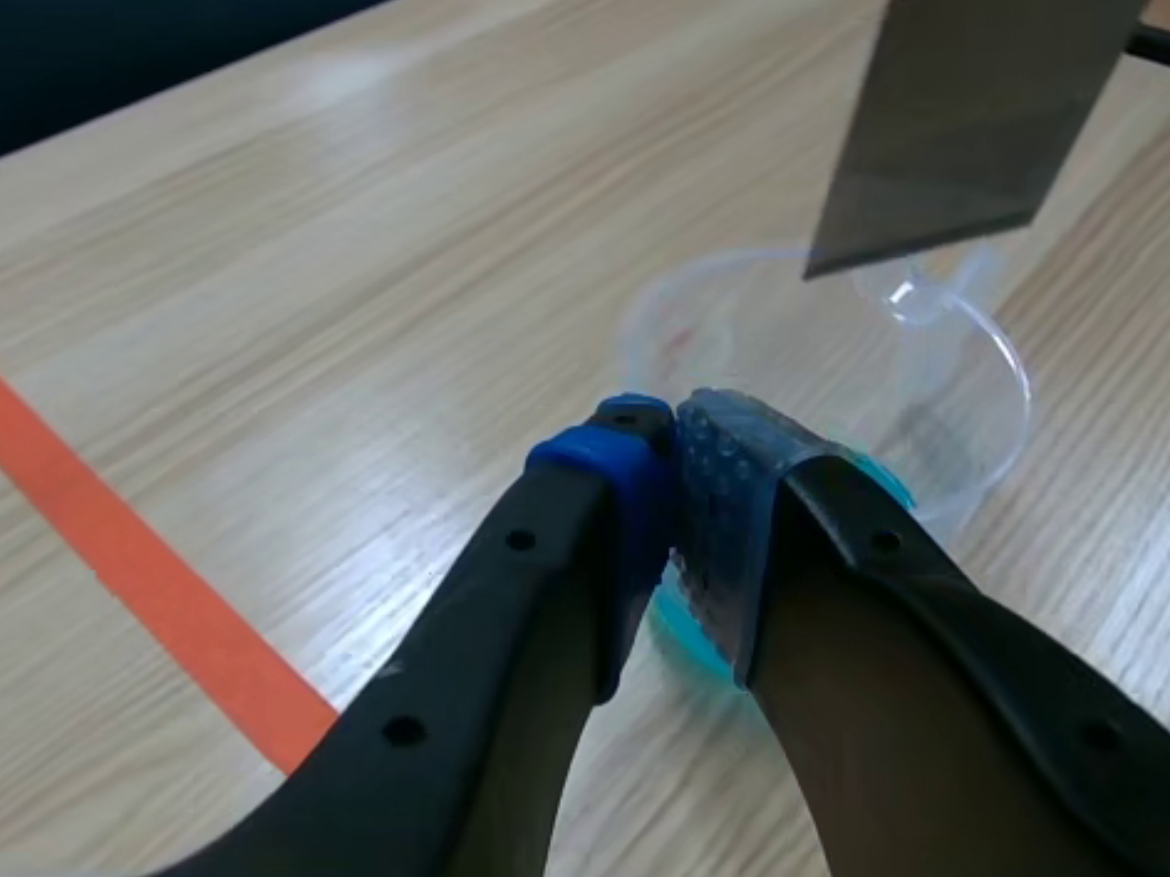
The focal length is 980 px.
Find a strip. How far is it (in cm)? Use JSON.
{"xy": [283, 717], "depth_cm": 25.7}
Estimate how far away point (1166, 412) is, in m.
0.33
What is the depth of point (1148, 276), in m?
0.38
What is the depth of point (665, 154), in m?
0.46
